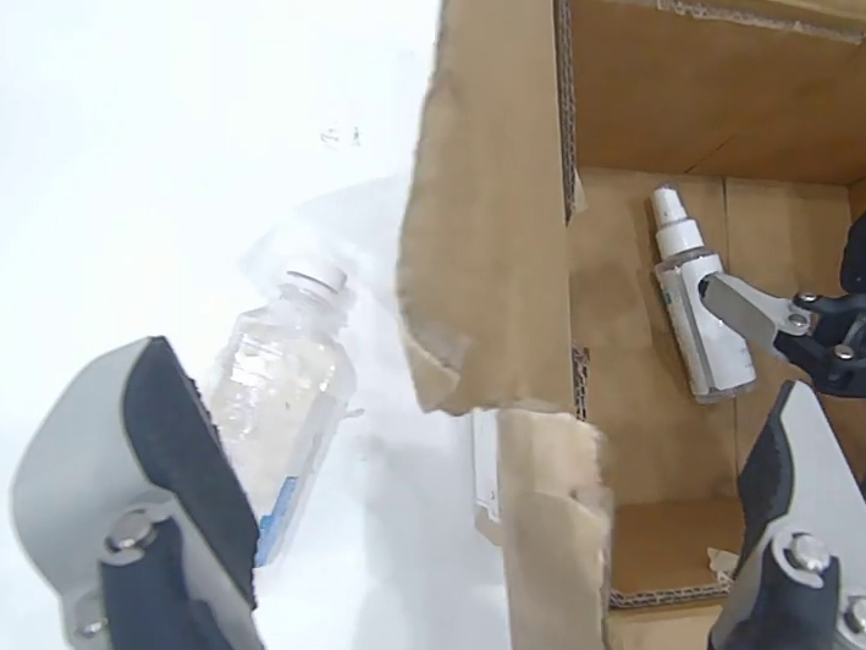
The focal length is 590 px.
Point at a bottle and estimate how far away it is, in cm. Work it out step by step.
Pixel: (717, 359)
Opposite edges: (661, 187), (728, 396)
Apparent size = sqrt((728 - 661)^2 + (396 - 187)^2) = 219 px
Real size: about 14.0 cm
Depth = focal length * real size / apparent size = 590 * 14.0 / 219 = 37.7 cm
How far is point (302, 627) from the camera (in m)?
0.32
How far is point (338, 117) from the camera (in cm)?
35.3
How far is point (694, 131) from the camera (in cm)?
34.8
